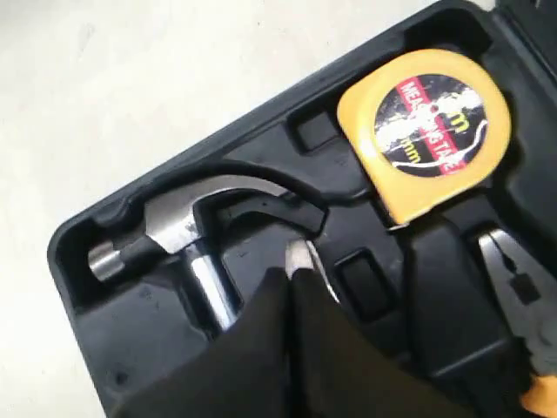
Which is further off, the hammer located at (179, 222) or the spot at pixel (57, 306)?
The spot at pixel (57, 306)

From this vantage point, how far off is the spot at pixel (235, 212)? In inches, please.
8 in

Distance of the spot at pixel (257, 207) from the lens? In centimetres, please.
20 cm

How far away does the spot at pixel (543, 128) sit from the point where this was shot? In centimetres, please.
16 cm

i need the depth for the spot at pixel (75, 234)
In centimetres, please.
20 cm

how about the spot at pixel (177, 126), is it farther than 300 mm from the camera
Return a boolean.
False

